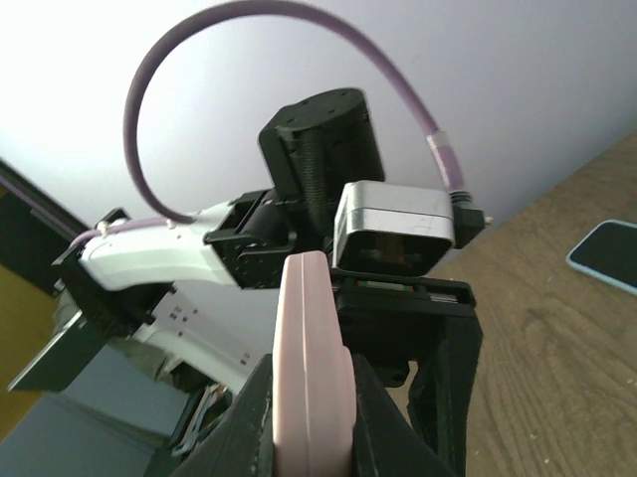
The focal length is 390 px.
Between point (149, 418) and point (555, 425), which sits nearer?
point (555, 425)

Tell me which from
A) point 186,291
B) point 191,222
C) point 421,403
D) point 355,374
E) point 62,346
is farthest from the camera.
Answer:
point 62,346

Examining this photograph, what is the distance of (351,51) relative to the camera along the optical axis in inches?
24.28

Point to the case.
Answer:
(311, 368)

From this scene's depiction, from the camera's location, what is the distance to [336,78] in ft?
2.09

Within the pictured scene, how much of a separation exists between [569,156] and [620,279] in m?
0.34

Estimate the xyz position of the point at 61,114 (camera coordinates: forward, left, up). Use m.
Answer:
(0.680, 0.452, 0.219)

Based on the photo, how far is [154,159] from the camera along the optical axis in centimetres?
71.4

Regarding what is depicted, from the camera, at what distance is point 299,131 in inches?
8.99

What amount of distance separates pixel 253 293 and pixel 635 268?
0.65 metres

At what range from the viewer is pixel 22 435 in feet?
8.79

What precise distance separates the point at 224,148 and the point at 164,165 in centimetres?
12.1

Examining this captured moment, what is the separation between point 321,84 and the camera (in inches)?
25.26

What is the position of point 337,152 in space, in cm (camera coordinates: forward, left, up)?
(23.2, -1.3, 5.1)

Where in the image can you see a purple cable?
(142,81)

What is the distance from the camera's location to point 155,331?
1.467ft

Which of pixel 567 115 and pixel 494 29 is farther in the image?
pixel 567 115

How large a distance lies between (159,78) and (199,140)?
118 millimetres

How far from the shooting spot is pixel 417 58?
2.030 ft
